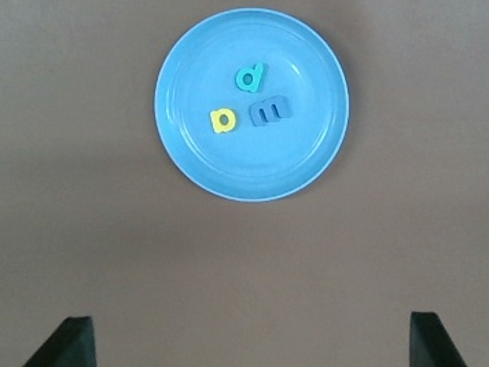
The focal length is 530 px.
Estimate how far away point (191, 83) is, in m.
0.555
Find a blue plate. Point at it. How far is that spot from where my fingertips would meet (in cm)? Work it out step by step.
Where the fingertips would meet: at (255, 324), depth ~ 16.4 cm
Blue plate: at (252, 131), depth ~ 56.5 cm
Ahead = object depth - fingertip depth = 56.5 - 16.4 = 40.1 cm
Right of the fingertips ~ -2.8 cm
Down from the fingertips ~ -5.3 cm
Straight-line distance = sqrt(ahead**2 + right**2 + down**2) = sqrt(40.1**2 + (-2.8)**2 + (-5.3)**2) = 40.5 cm
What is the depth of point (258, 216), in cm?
58.2
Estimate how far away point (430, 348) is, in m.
0.128
